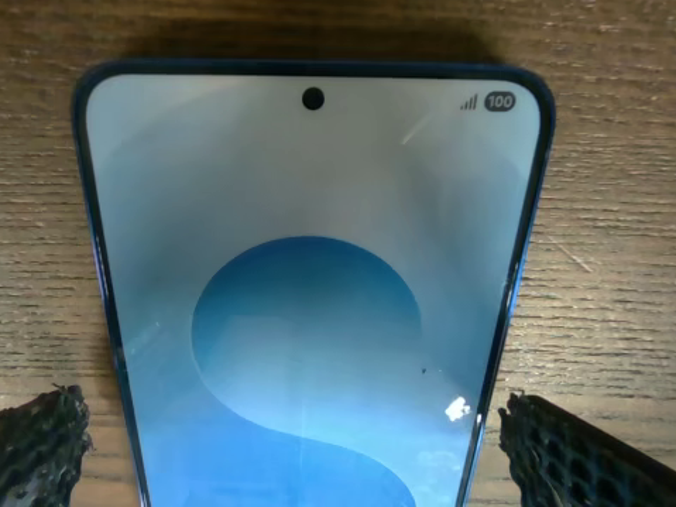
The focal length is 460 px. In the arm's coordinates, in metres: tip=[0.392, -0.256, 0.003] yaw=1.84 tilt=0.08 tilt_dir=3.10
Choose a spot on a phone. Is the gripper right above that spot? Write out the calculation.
Phone: at (312, 189)
Going straight down, the gripper lands at: (298, 407)
Offset right in the picture ≈ 0.002 m
Offset up in the picture ≈ 0.047 m
Picture right, in the arm's axes = (cos(yaw), sin(yaw)) = (cos(1.84), sin(1.84)) = (-0.266, 0.964)
Picture up, in the arm's axes = (-sin(yaw), cos(yaw)) = (-0.964, -0.266)
Move = offset right * picture right + offset up * picture up = 0.002 * (-0.266, 0.964) + 0.047 * (-0.964, -0.266) = (-0.046, -0.011) m
New position = tip + move = (0.392, -0.256) + (-0.046, -0.011) = (0.346, -0.267) m
Distance to move = sqrt((-0.046)^2 + (-0.011)^2) = 0.047 m
Lined up (within 0.02 m)? 0.047 >= 0.02, so no
